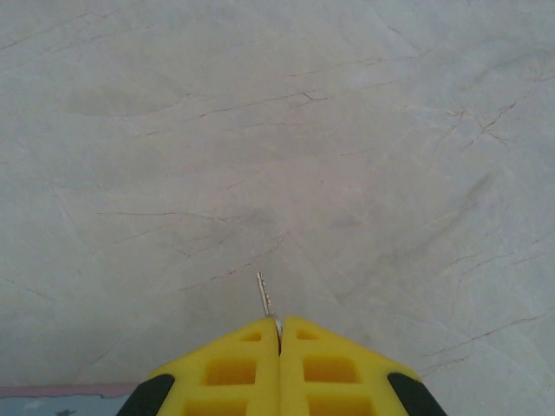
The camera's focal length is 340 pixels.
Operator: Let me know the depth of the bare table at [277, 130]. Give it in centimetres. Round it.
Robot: 16 centimetres
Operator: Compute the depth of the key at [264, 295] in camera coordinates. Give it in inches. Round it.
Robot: 6 inches
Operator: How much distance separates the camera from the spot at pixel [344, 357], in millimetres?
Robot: 71 millimetres
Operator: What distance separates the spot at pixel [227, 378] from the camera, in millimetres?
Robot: 74 millimetres
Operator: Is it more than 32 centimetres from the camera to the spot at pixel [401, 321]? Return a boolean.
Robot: false
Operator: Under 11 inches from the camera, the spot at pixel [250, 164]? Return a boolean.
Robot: true
